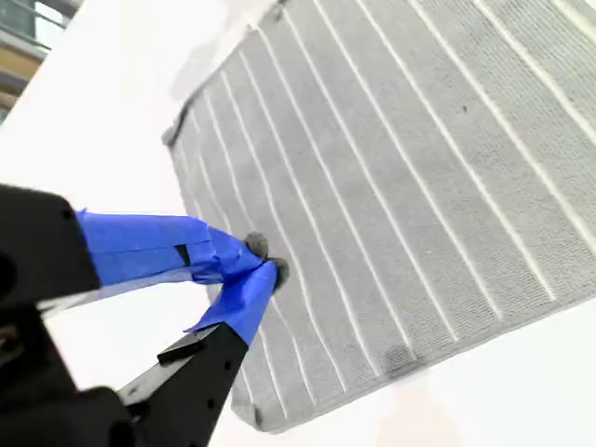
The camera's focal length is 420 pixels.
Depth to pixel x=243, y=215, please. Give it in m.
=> 0.351 m
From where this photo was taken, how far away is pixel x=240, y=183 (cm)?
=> 35.9 cm
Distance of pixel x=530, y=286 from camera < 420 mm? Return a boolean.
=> true
